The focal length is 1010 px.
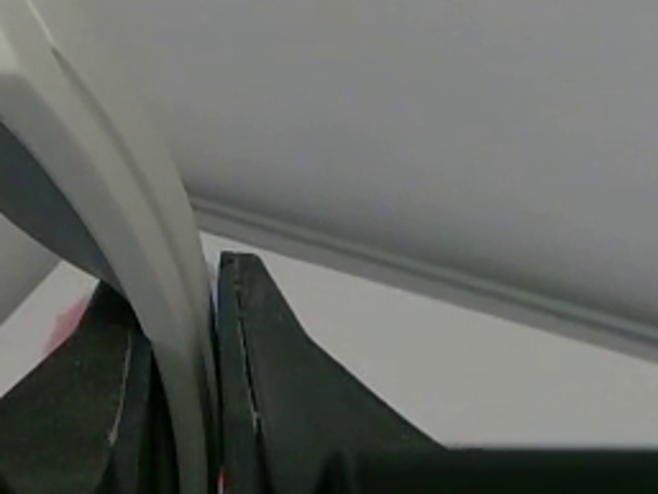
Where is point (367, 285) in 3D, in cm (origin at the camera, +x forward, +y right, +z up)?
(101.4, 3.5, -3.5)

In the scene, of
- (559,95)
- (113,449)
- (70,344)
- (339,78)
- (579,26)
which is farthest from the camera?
(339,78)

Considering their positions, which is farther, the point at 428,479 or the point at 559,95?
the point at 559,95

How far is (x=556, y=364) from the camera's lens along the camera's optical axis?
2.908 ft

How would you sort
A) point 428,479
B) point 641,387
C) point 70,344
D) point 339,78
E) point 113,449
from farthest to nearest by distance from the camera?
point 339,78, point 641,387, point 70,344, point 113,449, point 428,479

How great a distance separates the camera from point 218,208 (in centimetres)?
119.1

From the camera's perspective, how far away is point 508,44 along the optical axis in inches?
30.73

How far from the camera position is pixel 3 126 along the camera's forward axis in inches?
3.86

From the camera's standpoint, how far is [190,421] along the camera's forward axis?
112mm

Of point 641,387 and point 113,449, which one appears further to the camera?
point 641,387

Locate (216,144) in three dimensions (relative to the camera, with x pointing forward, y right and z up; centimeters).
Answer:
(112.7, -12.8, 11.6)

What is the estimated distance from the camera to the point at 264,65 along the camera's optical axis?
0.974 m

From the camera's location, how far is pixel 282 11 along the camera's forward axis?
902 millimetres

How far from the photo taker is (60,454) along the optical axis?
0.253ft

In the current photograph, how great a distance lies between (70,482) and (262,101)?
96.2 centimetres

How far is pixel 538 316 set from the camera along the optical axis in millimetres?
940

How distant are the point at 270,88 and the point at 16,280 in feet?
1.596

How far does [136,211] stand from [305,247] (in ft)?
3.254

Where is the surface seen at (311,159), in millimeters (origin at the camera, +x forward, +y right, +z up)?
(1036, -20, 90)

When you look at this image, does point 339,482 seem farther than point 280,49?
No

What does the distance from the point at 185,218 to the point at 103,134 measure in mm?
15

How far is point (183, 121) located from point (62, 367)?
1.062 meters

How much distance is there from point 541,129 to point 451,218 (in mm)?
171
